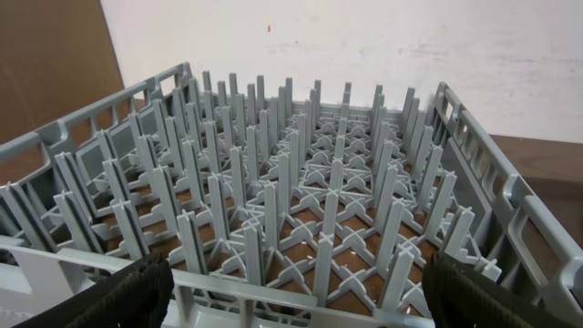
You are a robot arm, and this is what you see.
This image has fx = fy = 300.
What's the spatial distance between point (101,117) and point (146,66), in cm? Roughly is fine. Tell me briefly.

roughly 28 cm

Quick check: how far is point (226,181) from point (6,61), in cm? Roughly is fine. Tell me briefly.

My estimate is 40 cm.

Point (104,204) is how far from the camera, in cm? Roughly is fine. Tell me briefly.

Around 36 cm.

Point (390,300) is how far from point (104,204), in cm? Roughly is fine. Tell me briefly.

Around 34 cm, point to point.

